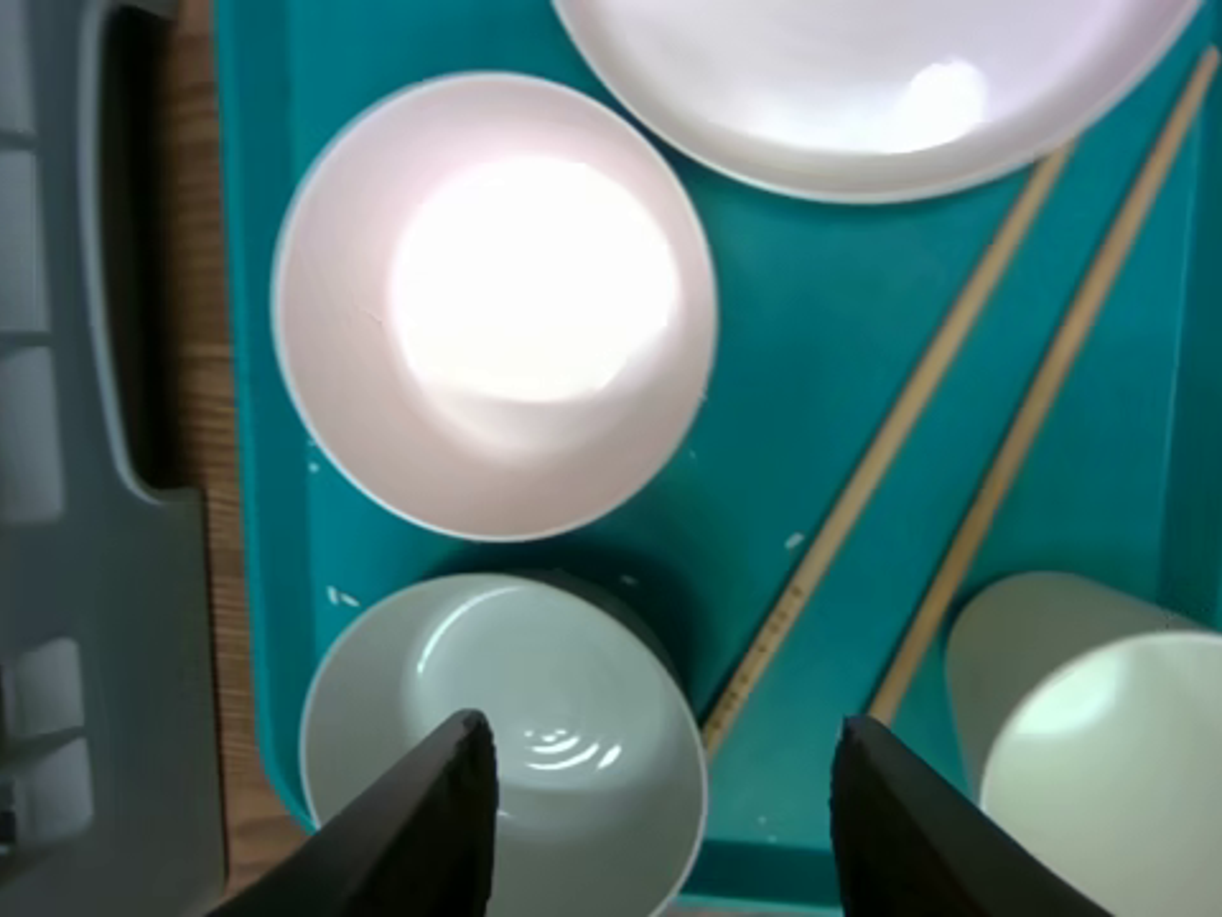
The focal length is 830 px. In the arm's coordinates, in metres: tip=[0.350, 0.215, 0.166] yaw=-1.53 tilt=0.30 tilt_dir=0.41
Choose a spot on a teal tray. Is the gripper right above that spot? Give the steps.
Teal tray: at (838, 276)
Where the gripper would land: (721, 487)
Gap right in the picture ≈ 0.034 m
Gap up in the picture ≈ 0.065 m
Picture right, in the arm's axes = (cos(yaw), sin(yaw)) = (cos(-1.53), sin(-1.53)) = (0.041, -0.999)
Picture up, in the arm's axes = (-sin(yaw), cos(yaw)) = (0.999, 0.041)
Move = gap right · picture right + gap up · picture up = 0.034 · (0.041, -0.999) + 0.065 · (0.999, 0.041) = (0.066, -0.031) m
Target = tip + move = (0.350, 0.215) + (0.066, -0.031) = (0.416, 0.184) m
Length of the move = √(0.066² + (-0.031)²) = 0.073 m
Lined up (within 0.02 m)? 0.073 ≥ 0.02, so no
